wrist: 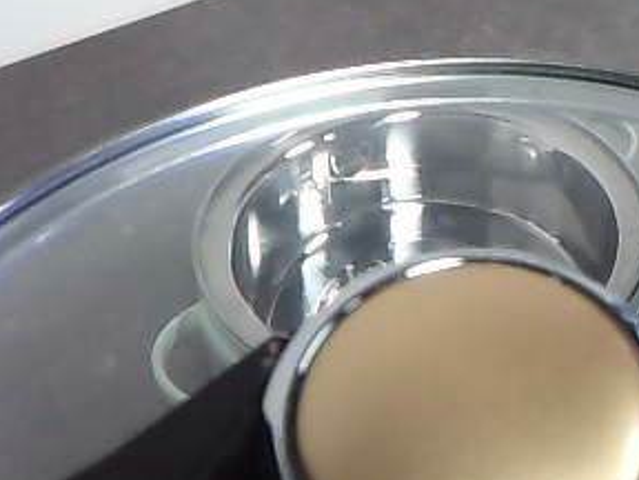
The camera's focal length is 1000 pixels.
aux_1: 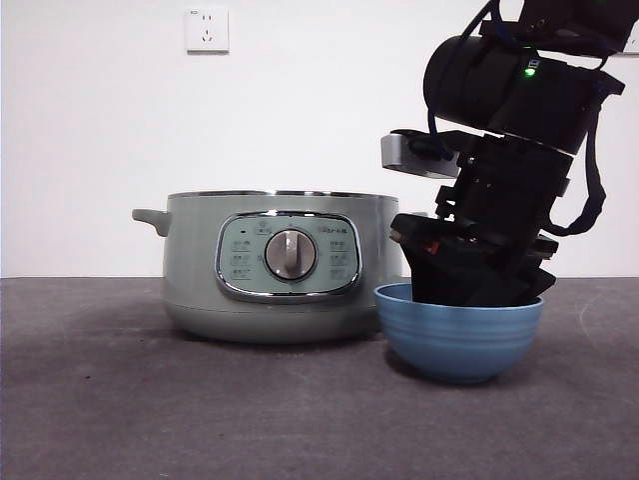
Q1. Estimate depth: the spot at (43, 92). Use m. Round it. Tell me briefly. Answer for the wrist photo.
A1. Looks like 0.85 meters.

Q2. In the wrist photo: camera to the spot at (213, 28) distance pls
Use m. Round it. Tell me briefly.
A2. About 0.89 meters from the camera.

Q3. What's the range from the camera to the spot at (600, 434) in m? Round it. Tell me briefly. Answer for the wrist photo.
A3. 0.10 meters from the camera.

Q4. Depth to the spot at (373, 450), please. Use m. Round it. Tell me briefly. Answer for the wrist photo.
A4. 0.10 meters, roughly.

